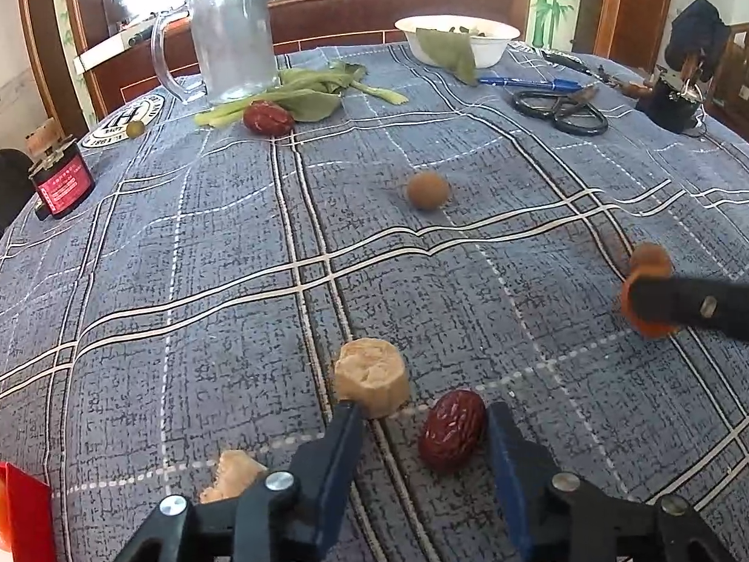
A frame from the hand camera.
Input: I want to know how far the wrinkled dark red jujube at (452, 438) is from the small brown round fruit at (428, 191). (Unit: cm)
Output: 12.8 cm
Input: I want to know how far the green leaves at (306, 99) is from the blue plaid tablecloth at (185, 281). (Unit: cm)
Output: 19.3 cm
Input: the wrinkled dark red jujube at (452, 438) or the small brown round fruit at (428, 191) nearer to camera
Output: the wrinkled dark red jujube
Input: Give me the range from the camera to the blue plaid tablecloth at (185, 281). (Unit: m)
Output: 0.162 m
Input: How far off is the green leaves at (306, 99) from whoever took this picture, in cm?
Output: 26.4 cm
